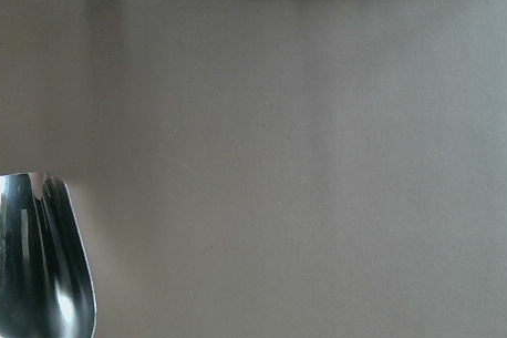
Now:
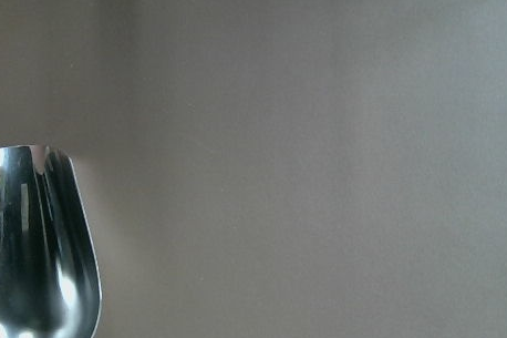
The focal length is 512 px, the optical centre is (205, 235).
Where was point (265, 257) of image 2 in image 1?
[249, 270]
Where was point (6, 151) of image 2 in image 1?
[7, 178]
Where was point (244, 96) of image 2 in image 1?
[225, 122]
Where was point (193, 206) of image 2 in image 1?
[180, 224]
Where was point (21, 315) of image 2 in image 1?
[23, 330]
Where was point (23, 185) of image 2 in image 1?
[23, 210]
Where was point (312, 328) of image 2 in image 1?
[296, 336]
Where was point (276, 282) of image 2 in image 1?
[260, 293]
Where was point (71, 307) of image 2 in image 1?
[69, 322]
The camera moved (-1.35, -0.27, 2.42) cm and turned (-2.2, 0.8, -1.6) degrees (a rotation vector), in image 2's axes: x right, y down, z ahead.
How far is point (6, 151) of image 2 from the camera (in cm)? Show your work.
Same point in image 1: (7, 178)
Lens distortion: small
Corrected for the turn = (7, 178) rotated by (2.2, -0.8, 1.6) degrees = (0, 152)
Disparity in x = 0 − 6 = -6 px, too small to triangulate
Estimated depth ≈ 31.3 cm
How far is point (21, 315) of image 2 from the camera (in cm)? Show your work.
Same point in image 1: (23, 330)
Lens distortion: small
Corrected for the turn = (23, 330) rotated by (2.2, -0.8, 1.6) degrees = (14, 305)
Disparity in y = 305 − 315 = -10 px
Pixels from centre = 305 − 235 = 70 px
Depth = (focal length × move down − pixels from centre × move ahead) ÷ disparity = (512 × (-0.27) − 70 × 2.42) ÷ (-10) = (-138.24 − 169.4) ÷ (-10) = -307.64 ÷ (-10) = 30.8 cm
